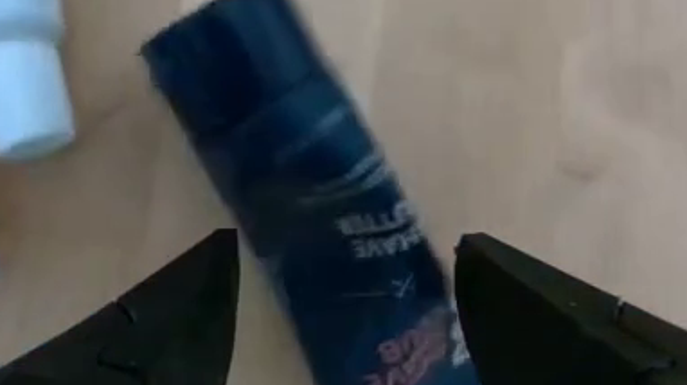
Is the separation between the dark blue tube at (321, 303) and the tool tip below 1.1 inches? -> Yes
